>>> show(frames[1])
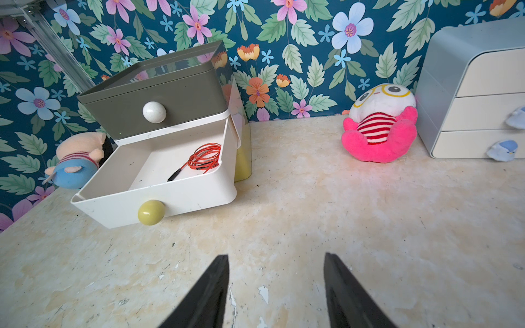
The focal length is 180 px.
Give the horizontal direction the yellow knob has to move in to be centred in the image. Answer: right
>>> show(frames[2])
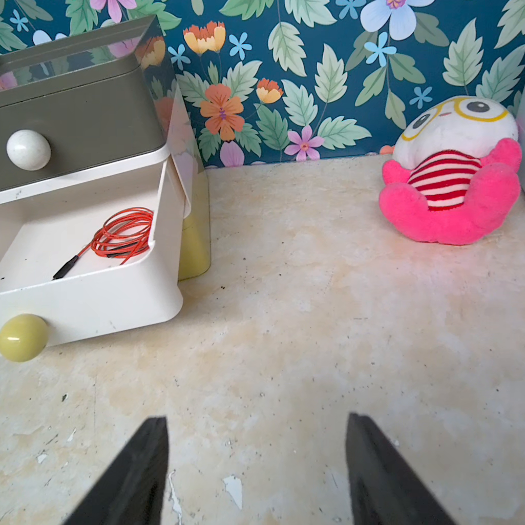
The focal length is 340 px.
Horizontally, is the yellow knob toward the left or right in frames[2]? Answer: left
